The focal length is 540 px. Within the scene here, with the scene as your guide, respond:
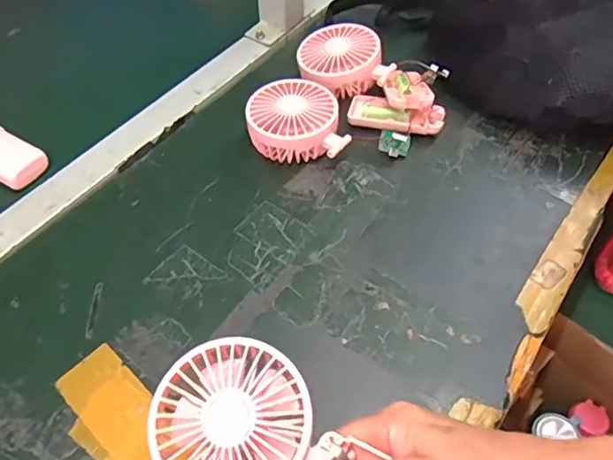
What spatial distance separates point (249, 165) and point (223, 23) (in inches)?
14.03

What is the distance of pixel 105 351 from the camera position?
0.406 meters

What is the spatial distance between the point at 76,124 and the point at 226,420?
0.619 m

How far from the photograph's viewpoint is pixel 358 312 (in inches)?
16.63

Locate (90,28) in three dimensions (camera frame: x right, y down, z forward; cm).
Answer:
(-30.3, -28.3, 75.7)

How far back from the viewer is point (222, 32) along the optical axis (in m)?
0.789

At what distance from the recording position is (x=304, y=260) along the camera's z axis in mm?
455

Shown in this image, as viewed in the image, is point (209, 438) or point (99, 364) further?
point (99, 364)

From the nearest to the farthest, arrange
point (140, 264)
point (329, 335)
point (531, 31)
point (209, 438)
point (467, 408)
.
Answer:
point (209, 438) → point (467, 408) → point (329, 335) → point (140, 264) → point (531, 31)

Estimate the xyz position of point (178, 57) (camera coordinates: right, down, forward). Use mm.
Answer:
(-189, -254, 795)

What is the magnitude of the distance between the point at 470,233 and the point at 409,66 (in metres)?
0.205

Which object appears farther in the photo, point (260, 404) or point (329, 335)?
point (329, 335)

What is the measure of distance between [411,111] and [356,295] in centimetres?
20.8

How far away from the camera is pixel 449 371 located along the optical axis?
1.283 ft

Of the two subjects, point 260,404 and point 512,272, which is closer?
point 260,404

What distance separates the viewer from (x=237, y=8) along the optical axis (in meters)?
0.774

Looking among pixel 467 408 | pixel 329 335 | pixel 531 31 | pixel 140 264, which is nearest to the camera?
pixel 467 408

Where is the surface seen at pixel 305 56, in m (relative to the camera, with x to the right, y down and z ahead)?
(-0.001, -0.183, 0.567)

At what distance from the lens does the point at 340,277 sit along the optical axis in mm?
442

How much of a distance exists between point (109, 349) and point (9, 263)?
127 millimetres

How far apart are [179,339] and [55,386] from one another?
0.303ft

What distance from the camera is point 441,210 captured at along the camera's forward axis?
1.590 ft

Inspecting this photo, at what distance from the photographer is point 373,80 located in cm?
55.7
